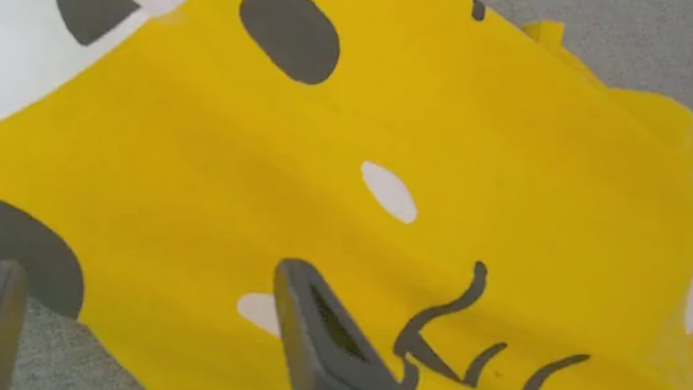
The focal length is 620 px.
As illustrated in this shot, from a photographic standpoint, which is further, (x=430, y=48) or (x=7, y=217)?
(x=430, y=48)

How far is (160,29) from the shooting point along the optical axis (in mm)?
164

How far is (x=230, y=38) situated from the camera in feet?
0.59

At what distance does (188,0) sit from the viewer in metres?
0.17

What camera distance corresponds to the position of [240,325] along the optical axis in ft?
0.48

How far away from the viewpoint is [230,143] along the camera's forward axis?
16.3 centimetres

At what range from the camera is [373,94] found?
0.675ft

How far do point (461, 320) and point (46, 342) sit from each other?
0.393ft

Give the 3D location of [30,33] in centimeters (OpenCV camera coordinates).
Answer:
(-7.6, -4.0, 14.0)

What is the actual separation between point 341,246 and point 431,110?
6.3 cm

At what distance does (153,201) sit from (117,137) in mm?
18

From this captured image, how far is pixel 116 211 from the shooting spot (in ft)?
0.46

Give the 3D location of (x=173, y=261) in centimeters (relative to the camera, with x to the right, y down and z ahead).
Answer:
(-4.0, 1.6, 14.4)

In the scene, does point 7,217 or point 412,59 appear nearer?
point 7,217

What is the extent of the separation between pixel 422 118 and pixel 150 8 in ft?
0.31

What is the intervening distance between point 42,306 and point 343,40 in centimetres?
12.6

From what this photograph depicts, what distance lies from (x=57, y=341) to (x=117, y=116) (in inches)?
2.23

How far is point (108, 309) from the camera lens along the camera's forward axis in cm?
13.4

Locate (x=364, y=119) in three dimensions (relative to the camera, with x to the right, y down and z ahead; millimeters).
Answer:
(5, -23, 201)

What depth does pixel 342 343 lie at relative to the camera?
9.1cm

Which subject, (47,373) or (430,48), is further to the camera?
(430,48)
